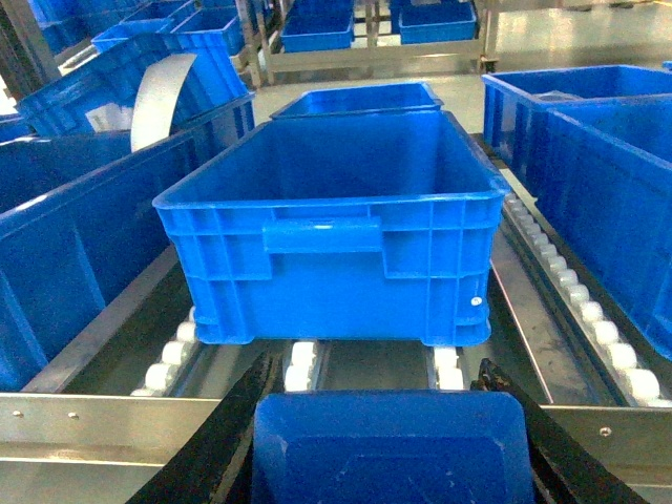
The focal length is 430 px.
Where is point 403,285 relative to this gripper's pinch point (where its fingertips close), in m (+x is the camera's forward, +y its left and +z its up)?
(0.298, -0.047, 0.002)

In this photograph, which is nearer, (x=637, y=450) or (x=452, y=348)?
(x=637, y=450)

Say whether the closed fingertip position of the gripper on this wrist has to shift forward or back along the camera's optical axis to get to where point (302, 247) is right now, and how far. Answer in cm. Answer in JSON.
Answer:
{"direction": "forward", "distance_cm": 26.9}

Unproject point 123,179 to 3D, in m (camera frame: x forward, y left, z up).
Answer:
(0.562, 0.294, 0.113)

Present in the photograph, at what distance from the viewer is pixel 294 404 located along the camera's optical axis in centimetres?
6.8

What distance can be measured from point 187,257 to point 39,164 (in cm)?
61.6

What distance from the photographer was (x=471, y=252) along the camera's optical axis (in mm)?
375

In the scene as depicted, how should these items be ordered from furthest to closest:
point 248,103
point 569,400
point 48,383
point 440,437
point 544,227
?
point 248,103
point 544,227
point 48,383
point 569,400
point 440,437

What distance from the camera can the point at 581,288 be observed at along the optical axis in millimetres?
513

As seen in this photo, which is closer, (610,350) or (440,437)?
(440,437)

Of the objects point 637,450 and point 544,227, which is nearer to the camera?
point 637,450

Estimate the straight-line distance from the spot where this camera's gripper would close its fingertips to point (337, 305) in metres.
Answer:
0.321

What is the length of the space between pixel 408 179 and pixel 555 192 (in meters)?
0.247

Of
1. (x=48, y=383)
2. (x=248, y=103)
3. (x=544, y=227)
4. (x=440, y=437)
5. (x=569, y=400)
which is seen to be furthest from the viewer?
(x=248, y=103)

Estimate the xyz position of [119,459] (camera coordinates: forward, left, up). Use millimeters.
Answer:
(411, 219, -191)

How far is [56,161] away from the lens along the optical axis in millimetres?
808

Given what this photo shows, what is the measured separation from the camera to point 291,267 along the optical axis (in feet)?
1.317

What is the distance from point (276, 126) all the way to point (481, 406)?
755mm

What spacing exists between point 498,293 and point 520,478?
444 millimetres

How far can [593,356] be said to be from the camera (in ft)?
1.444

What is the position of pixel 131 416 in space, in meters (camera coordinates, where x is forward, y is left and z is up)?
(0.382, 0.192, -0.139)

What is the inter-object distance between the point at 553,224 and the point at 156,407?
0.603m

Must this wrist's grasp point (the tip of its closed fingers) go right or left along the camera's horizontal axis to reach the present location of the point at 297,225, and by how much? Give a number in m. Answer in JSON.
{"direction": "left", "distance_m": 0.049}

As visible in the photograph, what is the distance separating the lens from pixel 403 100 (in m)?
1.079

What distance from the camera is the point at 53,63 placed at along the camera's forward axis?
40.25 inches

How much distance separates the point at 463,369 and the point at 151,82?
674 mm

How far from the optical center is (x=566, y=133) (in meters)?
0.595
